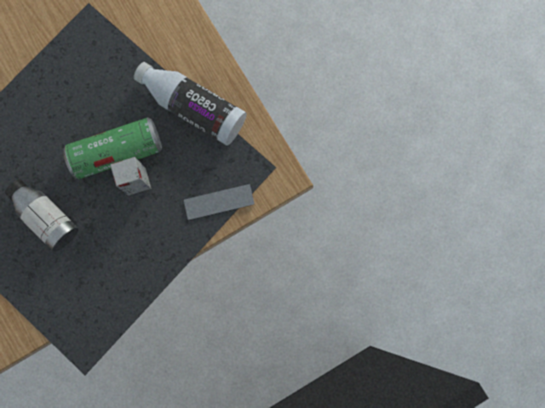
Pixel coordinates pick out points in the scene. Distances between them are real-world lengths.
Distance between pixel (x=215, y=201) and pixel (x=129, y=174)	5.4 inches
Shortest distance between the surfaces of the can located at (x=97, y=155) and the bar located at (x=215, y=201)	3.1 inches
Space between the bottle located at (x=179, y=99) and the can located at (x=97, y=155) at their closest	1.0 inches
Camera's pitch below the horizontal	81°
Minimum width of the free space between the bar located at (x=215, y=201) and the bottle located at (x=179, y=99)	2.5 inches
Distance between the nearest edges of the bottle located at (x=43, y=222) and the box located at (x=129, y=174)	3.3 inches
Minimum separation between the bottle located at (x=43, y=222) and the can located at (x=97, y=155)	1.9 inches
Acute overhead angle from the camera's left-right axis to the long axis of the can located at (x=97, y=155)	19°
